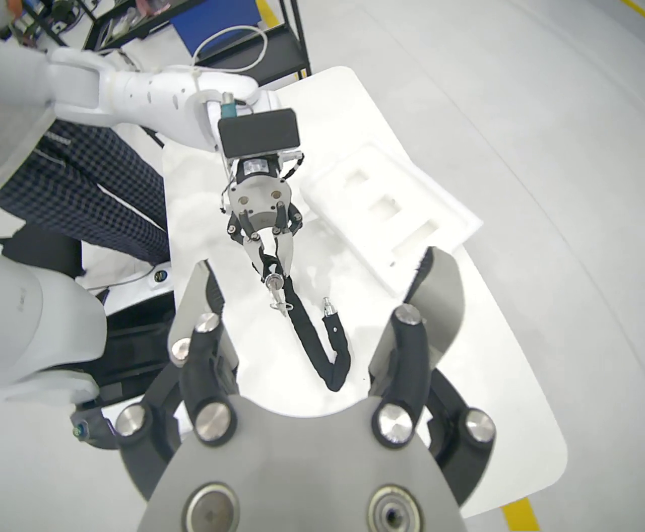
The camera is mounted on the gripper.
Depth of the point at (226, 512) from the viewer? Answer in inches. 1.7
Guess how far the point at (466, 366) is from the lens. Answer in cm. 39.0
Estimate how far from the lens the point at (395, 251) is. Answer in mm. 450
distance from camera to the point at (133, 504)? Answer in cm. 94.7
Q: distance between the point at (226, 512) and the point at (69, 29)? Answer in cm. 455.4
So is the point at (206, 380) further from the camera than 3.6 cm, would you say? yes
